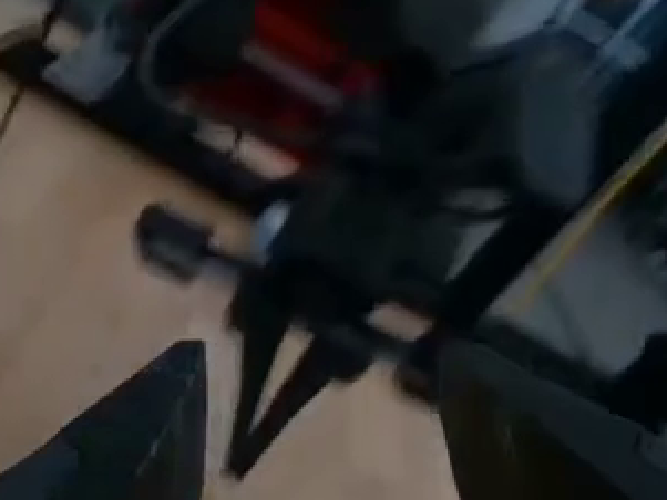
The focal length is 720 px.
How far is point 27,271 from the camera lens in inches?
16.56

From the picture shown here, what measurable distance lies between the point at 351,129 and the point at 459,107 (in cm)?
6.0

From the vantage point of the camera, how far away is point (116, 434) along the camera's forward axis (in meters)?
0.072

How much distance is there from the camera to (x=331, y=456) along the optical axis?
463 millimetres

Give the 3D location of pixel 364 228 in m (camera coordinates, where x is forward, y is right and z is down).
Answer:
(0.331, 0.013, -0.010)

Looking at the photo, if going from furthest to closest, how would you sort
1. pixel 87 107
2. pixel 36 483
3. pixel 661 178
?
1. pixel 661 178
2. pixel 87 107
3. pixel 36 483

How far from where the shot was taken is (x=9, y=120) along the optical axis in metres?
0.537

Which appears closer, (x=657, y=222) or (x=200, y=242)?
(x=200, y=242)

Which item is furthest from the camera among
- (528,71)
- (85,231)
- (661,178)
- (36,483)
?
(661,178)

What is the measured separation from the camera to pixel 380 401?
1.810 ft

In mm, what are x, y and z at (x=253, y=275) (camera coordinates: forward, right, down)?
(335, -38, 12)

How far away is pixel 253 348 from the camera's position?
33.0cm

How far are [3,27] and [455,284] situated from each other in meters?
0.496

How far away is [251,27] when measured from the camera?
588 mm

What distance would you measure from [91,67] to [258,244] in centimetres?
23.2

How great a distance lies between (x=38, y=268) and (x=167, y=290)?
9.4 cm

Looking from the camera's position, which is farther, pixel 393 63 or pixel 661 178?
pixel 661 178

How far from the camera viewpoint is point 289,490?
16.36 inches

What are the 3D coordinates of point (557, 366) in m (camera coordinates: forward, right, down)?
(0.781, 0.232, 0.122)

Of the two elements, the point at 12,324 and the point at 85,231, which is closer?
the point at 12,324

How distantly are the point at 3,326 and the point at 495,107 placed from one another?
0.275 m

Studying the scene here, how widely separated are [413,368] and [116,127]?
1.276 feet

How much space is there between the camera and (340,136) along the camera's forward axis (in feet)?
1.191
